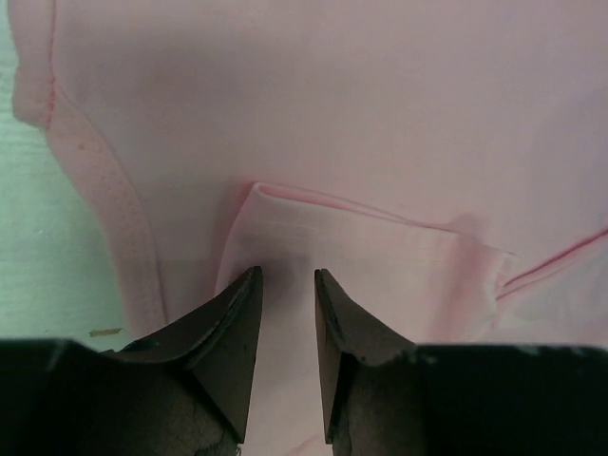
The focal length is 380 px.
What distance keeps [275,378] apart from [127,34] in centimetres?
15.1

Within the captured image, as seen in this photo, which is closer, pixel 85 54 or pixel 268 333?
pixel 85 54

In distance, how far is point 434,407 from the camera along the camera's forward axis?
3.0cm

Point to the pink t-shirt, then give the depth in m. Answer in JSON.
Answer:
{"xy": [380, 114], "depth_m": 0.160}

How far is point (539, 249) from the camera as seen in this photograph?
238mm

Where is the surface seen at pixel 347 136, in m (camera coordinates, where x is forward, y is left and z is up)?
(0.156, -0.019, 0.040)

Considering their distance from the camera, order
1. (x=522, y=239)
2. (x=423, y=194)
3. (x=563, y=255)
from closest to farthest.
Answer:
1. (x=423, y=194)
2. (x=522, y=239)
3. (x=563, y=255)

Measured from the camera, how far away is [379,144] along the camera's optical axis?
16.4cm

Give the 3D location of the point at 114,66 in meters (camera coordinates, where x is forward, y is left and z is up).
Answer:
(0.115, 0.058, 0.052)

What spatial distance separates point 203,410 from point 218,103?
102mm

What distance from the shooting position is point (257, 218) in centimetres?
15.0

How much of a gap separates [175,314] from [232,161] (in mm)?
64

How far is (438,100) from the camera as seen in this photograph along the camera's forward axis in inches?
6.72

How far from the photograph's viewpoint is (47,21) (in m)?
0.105

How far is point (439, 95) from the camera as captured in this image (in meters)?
0.170

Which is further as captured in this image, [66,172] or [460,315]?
[460,315]

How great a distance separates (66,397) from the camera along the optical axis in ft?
0.108
